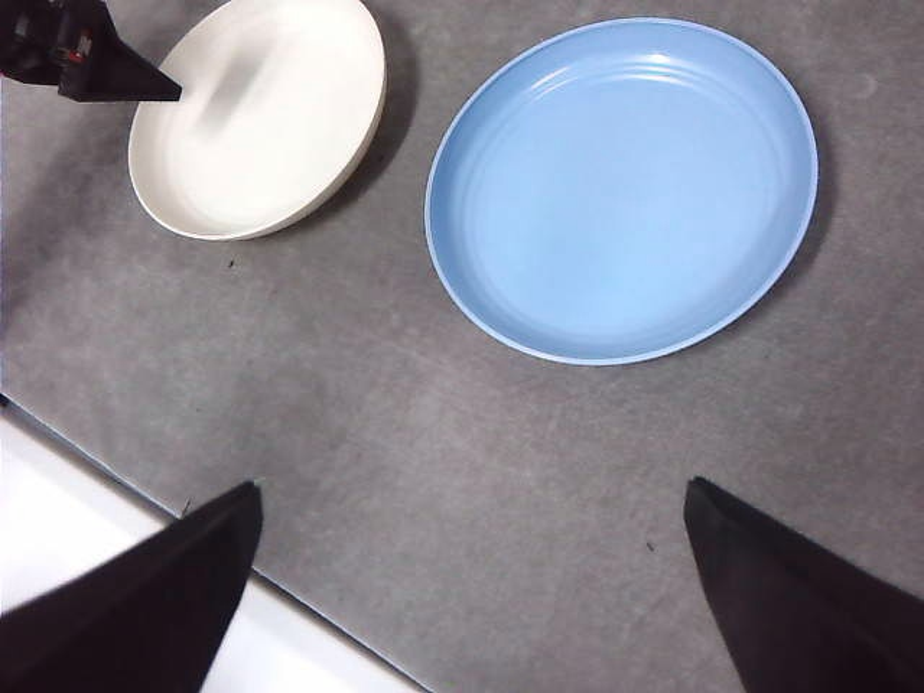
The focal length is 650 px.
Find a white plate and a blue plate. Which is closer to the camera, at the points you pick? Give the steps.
White plate: at (260, 116), depth ≈ 46.3 cm
Blue plate: at (622, 186), depth ≈ 36.1 cm
Comparison: 36.1 < 46.3
Answer: blue plate
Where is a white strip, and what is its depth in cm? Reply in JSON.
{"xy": [64, 526], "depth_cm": 40.9}
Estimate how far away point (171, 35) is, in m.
0.534
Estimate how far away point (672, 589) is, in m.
0.296
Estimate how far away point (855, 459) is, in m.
0.289
